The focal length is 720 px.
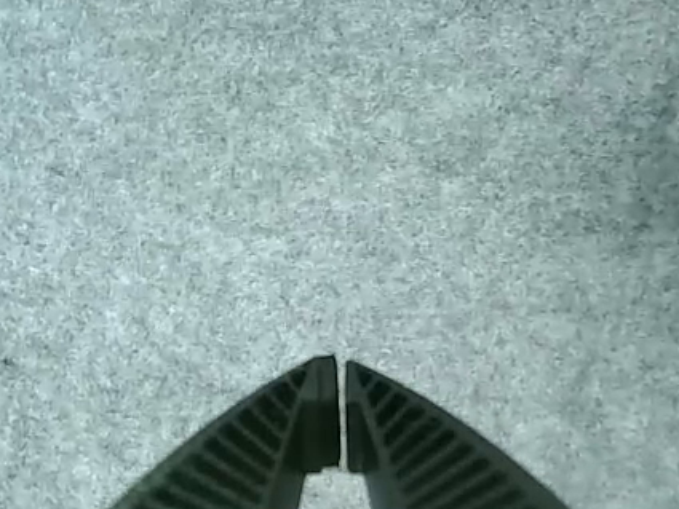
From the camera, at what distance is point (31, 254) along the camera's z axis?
29.4cm

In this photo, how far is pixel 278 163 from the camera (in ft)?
0.85

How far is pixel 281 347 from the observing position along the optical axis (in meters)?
0.26

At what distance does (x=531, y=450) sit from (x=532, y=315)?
4.4cm

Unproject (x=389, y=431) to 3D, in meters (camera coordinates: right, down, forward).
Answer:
(0.008, 0.027, 0.110)

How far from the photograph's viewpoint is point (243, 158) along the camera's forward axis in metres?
0.26

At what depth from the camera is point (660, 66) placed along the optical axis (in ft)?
0.70

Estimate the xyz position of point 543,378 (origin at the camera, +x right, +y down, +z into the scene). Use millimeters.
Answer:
(66, 40, 230)

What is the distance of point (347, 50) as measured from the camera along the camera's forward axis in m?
0.25

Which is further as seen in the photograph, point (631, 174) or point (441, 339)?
point (441, 339)

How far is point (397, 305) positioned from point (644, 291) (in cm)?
8.0

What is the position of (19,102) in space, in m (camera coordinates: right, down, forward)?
(-0.125, -0.060, 0.292)

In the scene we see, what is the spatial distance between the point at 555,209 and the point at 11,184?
21.0cm

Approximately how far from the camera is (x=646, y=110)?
0.22 m

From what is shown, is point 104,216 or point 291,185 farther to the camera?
point 104,216

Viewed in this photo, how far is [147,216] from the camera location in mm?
276

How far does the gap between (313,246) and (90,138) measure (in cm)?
10.0

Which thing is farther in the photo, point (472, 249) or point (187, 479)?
point (472, 249)

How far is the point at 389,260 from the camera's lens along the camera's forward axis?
0.25 metres

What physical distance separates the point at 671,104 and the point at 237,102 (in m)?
0.15

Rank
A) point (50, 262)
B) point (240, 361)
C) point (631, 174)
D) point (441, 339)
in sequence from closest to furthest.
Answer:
point (631, 174)
point (441, 339)
point (240, 361)
point (50, 262)

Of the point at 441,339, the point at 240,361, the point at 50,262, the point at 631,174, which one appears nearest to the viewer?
the point at 631,174
